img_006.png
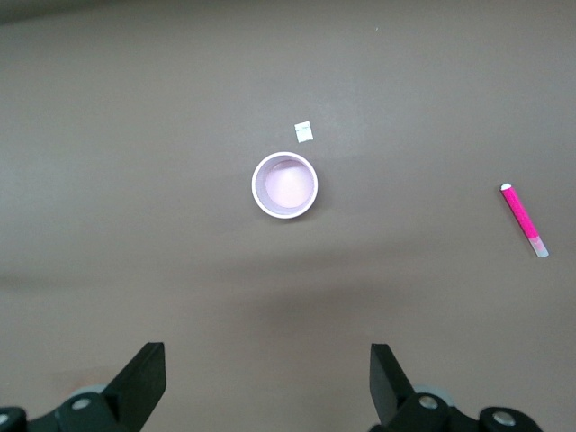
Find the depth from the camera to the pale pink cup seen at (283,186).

~0.563 m

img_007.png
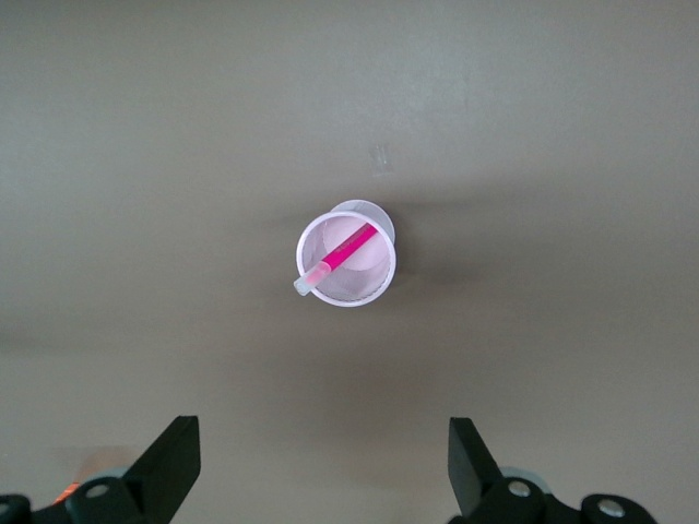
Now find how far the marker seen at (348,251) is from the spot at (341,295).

~0.043 m

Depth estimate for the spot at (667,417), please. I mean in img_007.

~0.486 m

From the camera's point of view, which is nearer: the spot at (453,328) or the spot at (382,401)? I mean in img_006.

the spot at (382,401)

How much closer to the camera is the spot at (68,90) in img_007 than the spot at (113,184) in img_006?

0.123 m

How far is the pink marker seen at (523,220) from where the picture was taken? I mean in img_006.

~0.544 m

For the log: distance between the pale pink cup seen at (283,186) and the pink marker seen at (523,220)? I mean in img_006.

~0.381 m

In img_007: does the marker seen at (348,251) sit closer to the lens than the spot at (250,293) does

yes

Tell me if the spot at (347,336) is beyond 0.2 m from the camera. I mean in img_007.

yes

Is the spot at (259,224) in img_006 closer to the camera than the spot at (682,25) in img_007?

no

